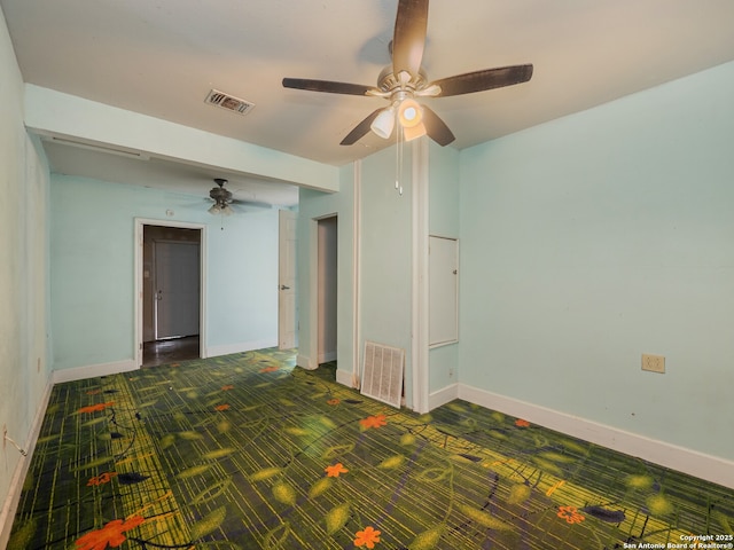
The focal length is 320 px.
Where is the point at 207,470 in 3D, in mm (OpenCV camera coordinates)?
(-1061, 1297, 2096)

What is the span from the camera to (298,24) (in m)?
1.64

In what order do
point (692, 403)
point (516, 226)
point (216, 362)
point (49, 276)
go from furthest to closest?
point (216, 362) → point (49, 276) → point (516, 226) → point (692, 403)

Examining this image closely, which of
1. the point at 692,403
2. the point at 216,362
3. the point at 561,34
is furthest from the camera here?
the point at 216,362

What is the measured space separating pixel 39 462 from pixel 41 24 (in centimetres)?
269

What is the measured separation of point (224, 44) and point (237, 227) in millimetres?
3906

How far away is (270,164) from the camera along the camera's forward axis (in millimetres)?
3271

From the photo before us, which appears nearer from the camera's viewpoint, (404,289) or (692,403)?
(692,403)

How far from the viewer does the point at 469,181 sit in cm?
326

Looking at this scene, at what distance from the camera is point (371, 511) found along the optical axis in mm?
1740

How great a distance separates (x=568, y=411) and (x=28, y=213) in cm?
454

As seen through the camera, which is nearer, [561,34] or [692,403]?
[561,34]

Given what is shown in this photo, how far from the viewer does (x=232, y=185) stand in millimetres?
4418

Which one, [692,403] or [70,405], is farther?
[70,405]

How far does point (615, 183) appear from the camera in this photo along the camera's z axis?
238 cm

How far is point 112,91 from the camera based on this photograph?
2242mm

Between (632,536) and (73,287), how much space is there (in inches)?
222

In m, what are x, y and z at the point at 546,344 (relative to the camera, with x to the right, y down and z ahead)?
(1.55, 0.60, 2.73)

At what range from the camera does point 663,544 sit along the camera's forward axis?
1522mm

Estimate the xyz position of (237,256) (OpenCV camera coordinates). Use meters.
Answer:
(-2.21, -0.32, 5.41)

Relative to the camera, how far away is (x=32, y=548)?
1486 millimetres

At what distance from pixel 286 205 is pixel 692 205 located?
5179 mm

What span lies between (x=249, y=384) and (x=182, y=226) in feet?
8.96
